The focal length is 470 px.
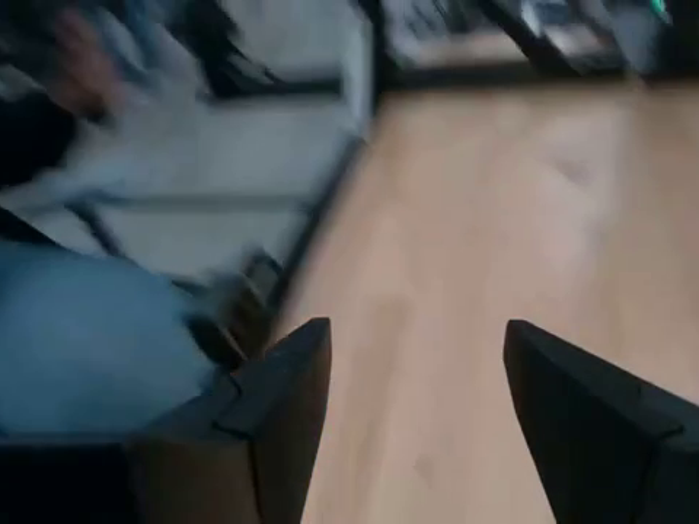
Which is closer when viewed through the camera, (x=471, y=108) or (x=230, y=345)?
(x=230, y=345)

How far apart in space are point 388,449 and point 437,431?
3.0 centimetres

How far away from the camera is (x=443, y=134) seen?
0.525m

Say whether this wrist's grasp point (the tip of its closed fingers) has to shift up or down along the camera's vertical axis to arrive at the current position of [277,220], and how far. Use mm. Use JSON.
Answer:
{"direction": "up", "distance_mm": 59}

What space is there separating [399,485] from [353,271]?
179 millimetres

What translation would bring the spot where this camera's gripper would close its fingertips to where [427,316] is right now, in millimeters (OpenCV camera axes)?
(38, 20, 224)

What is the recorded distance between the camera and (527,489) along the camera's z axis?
9.09 inches

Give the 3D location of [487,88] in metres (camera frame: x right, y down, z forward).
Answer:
(0.177, -0.222, 0.592)

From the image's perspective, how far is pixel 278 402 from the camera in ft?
0.224

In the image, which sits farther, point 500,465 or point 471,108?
point 471,108

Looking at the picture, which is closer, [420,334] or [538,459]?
[538,459]

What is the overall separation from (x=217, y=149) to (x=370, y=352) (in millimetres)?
411

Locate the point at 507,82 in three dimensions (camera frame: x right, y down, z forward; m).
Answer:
(0.202, -0.229, 0.588)

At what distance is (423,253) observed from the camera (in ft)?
1.255

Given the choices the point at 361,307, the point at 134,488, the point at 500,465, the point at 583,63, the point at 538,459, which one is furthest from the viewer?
the point at 583,63

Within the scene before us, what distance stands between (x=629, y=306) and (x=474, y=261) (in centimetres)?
11.3

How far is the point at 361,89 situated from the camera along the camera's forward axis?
1.877 ft

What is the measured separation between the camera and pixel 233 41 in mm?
679

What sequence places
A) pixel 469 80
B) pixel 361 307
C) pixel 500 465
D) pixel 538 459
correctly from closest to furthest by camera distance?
1. pixel 538 459
2. pixel 500 465
3. pixel 361 307
4. pixel 469 80

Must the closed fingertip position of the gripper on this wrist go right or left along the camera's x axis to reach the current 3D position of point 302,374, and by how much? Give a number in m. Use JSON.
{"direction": "left", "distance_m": 0.025}

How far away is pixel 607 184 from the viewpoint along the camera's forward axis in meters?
0.399

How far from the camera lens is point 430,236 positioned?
0.397 metres

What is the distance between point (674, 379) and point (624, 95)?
1.241 feet

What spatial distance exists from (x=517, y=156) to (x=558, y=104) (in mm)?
122

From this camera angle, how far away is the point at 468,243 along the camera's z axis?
38.0 centimetres

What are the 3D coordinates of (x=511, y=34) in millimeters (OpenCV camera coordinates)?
(191, -268, 541)

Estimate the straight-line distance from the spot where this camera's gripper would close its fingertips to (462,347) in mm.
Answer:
209
